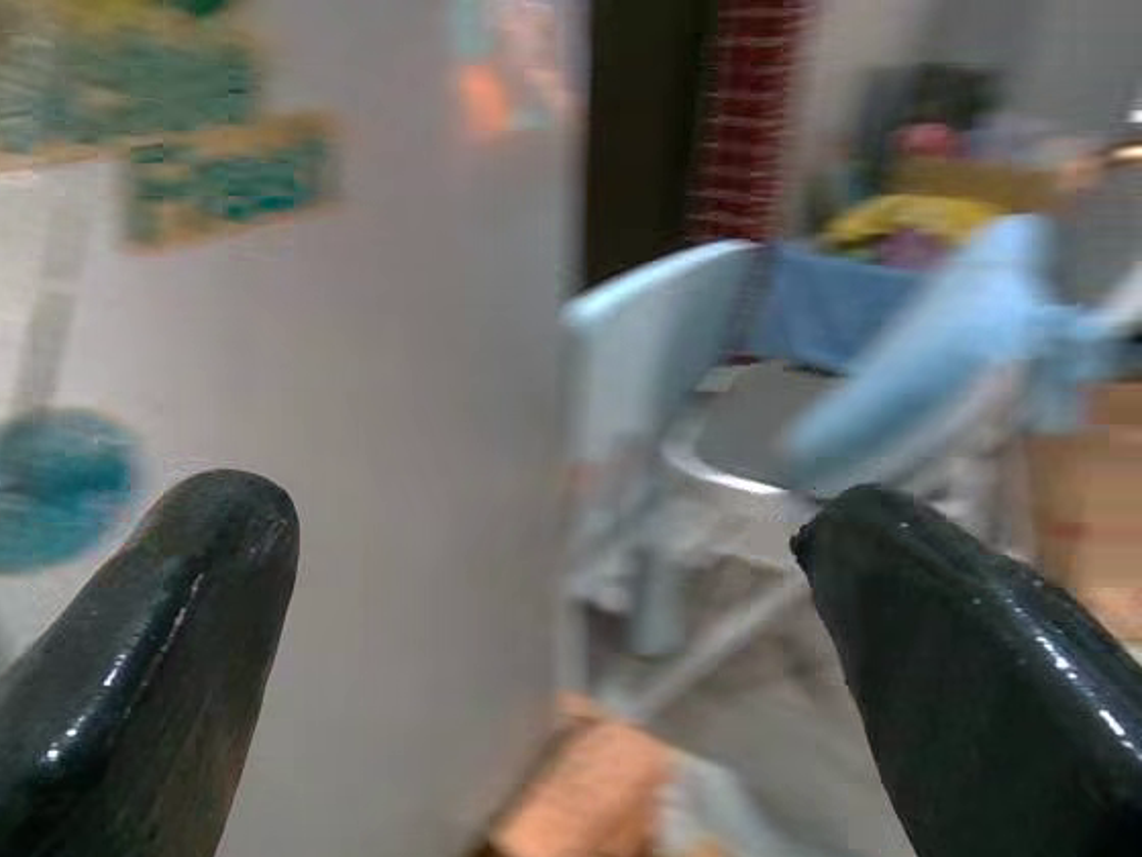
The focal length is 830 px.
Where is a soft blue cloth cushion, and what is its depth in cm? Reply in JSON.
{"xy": [975, 317], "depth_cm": 79.0}
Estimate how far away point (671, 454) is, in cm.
100.2
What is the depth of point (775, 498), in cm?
92.4
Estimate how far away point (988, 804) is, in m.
0.071
